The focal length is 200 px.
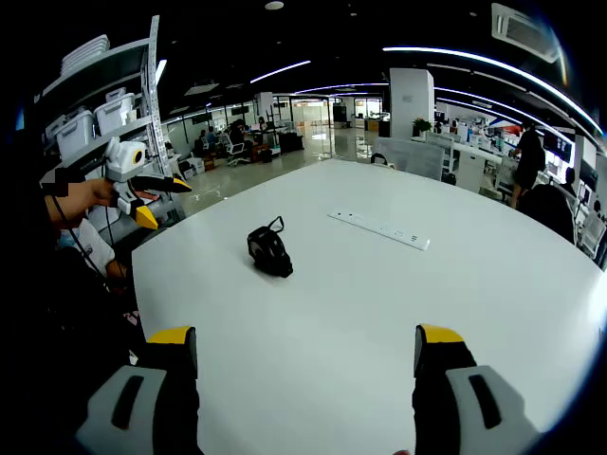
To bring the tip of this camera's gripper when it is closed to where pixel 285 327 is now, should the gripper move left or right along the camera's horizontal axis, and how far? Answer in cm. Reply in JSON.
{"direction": "left", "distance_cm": 4.0}

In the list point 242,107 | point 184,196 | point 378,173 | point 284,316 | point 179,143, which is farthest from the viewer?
point 242,107

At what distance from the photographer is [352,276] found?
0.380 metres

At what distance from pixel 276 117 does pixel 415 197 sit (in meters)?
5.876

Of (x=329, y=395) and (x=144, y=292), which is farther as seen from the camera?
(x=144, y=292)

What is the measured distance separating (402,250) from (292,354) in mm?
327

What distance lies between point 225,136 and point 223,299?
5311mm

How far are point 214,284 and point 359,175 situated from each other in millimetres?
769

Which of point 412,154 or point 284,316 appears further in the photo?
point 412,154

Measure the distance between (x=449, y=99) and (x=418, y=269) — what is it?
6815 millimetres

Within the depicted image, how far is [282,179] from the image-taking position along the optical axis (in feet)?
3.028

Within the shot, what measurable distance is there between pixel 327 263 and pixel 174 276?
0.376 metres

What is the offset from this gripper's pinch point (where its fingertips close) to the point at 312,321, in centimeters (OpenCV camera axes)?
(0.5, 8.2, 17.8)

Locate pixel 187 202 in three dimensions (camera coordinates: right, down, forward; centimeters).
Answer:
(-202.3, -52.6, 293.1)

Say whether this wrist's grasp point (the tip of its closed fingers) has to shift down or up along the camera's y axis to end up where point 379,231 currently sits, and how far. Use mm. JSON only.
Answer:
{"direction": "up", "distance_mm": 66}

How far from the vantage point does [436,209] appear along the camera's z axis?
0.578 m

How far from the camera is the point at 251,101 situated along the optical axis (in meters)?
5.299

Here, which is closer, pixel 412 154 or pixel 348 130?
pixel 412 154

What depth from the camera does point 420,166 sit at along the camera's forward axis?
0.923 meters

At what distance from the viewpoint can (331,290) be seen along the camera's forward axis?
0.356 meters

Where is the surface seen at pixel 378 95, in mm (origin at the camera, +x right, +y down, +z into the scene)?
(2106, -4054, 4576)

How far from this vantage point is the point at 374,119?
4.878 meters

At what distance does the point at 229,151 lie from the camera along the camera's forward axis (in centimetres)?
431.4

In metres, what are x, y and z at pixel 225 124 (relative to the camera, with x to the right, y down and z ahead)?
(-2.607, -3.474, 5.336)

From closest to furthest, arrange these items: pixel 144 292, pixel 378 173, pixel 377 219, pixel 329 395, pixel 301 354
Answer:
1. pixel 329 395
2. pixel 301 354
3. pixel 144 292
4. pixel 377 219
5. pixel 378 173

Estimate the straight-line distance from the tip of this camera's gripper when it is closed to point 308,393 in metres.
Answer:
0.169

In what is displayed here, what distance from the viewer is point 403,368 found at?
21.4 centimetres
